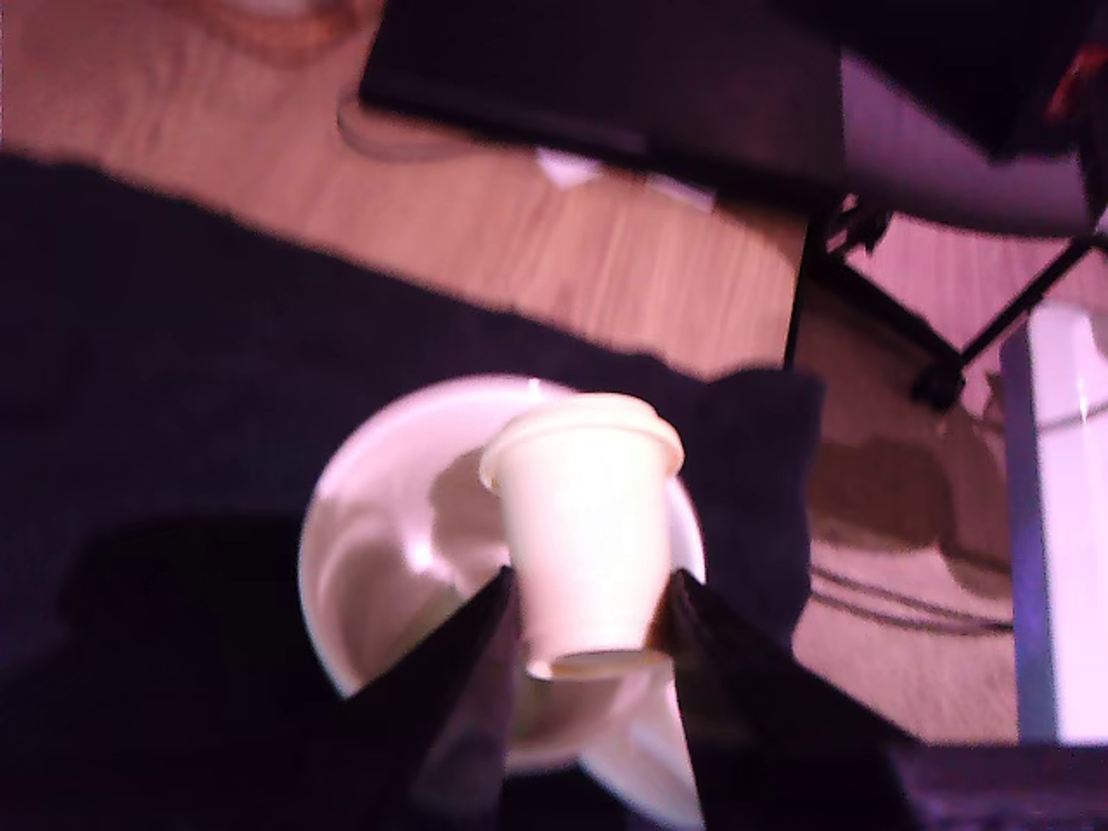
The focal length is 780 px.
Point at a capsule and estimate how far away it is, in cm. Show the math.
Location: (587, 532)
Edge pixels: (565, 398), (632, 671)
Span in pixels = √((632 - 565)² + (671 - 398)²) = 281 px
True span ≈ 4.3 cm
Distance = focal length × true span / span in pixels = 780 × 4.3 / 281 = 11.9 cm
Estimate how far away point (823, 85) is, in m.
0.361
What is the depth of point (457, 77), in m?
0.323
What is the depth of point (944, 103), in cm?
22.1
